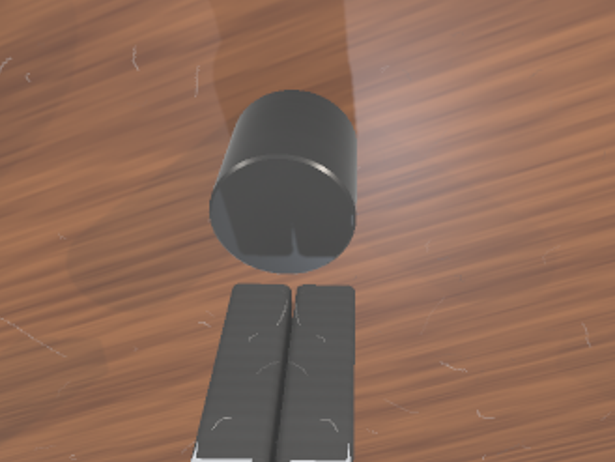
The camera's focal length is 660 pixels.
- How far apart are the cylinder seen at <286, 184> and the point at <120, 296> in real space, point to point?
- 79 millimetres
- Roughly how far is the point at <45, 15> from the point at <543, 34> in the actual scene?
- 100 millimetres
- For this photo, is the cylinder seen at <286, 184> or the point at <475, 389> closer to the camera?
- the cylinder seen at <286, 184>
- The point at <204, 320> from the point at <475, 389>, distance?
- 81 millimetres
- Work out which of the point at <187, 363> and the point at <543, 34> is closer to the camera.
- the point at <543, 34>
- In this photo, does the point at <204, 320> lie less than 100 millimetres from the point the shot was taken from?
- no
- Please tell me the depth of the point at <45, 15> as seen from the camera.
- 135 millimetres
